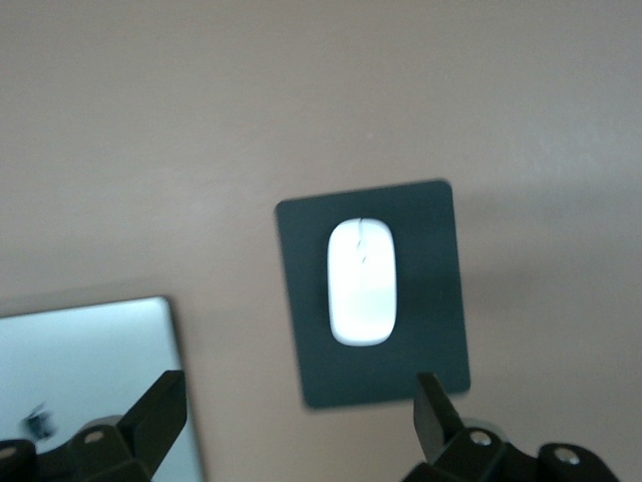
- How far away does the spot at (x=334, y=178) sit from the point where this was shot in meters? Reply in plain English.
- The distance between the lens and the spot at (x=334, y=178) is 0.356 metres.
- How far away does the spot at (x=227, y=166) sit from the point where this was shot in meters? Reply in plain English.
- The distance between the lens and the spot at (x=227, y=166) is 0.358 metres.
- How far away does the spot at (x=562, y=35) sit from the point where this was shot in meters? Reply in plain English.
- The distance between the lens and the spot at (x=562, y=35) is 0.336 metres.
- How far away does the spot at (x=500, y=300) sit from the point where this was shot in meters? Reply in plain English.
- The distance between the lens and the spot at (x=500, y=300) is 0.364 metres.
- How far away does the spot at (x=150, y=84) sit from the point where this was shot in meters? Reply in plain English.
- The distance between the lens and the spot at (x=150, y=84) is 0.352 metres.
